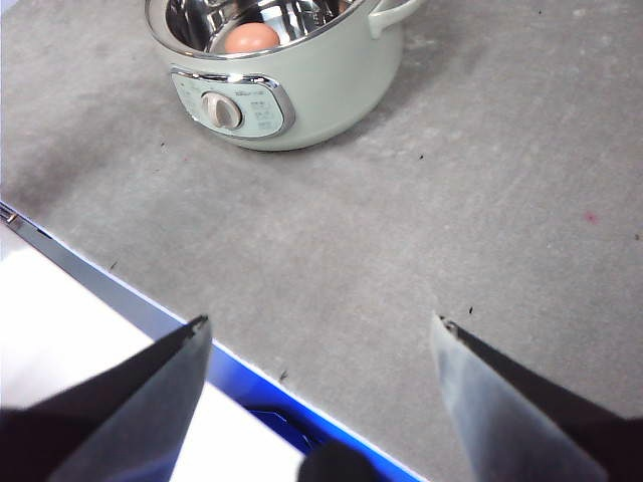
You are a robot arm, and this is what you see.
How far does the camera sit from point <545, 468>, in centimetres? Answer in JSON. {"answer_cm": 8.2}
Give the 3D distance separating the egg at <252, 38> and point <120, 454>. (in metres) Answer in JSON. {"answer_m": 0.446}
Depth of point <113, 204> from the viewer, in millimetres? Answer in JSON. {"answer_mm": 495}
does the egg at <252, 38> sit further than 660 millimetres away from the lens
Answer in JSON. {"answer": false}
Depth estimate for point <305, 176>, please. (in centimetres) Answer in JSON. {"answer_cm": 46.4}
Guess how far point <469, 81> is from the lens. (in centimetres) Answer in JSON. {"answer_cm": 48.1}
